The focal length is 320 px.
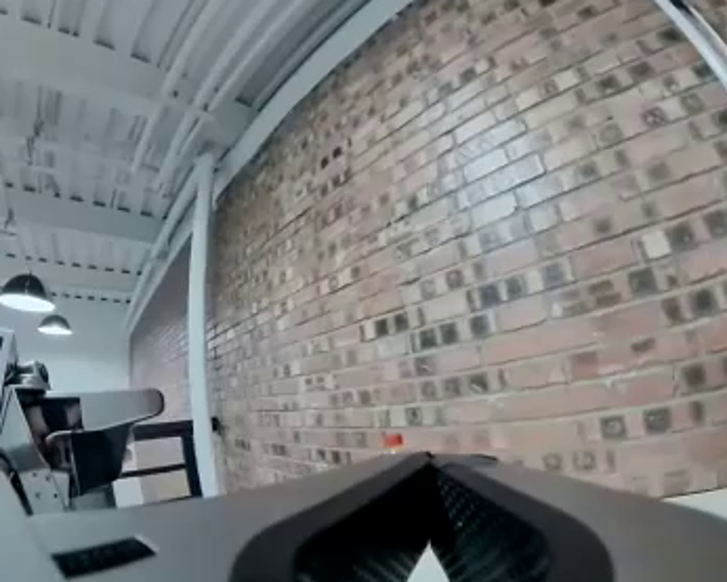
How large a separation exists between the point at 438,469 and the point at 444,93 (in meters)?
0.953

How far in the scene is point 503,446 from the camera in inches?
22.84

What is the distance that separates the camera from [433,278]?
0.756 m

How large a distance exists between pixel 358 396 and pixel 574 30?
3.722 feet

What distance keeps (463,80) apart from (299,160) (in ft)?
2.582

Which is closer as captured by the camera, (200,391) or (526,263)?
(526,263)

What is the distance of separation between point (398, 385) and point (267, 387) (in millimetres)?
722

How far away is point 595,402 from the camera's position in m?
0.459

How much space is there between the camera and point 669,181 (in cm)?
38.9

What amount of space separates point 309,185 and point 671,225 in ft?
3.801

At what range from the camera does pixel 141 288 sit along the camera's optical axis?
3.843 meters

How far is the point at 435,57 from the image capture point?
83.0cm

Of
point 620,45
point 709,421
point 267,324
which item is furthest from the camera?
point 267,324

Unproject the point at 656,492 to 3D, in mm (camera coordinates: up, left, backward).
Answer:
(-365, -493, -350)

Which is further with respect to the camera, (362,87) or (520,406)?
(362,87)

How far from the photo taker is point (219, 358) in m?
1.762

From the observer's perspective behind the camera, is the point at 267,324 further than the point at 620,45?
Yes

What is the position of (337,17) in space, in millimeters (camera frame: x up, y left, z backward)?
(1537, 216, -1501)

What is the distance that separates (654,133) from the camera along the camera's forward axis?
1.332 ft

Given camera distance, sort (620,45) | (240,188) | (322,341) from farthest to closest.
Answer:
(240,188), (322,341), (620,45)

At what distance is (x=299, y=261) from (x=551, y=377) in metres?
0.949

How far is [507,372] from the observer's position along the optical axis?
0.594m

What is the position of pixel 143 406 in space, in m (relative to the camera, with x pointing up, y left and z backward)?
(-0.095, 0.189, -0.244)
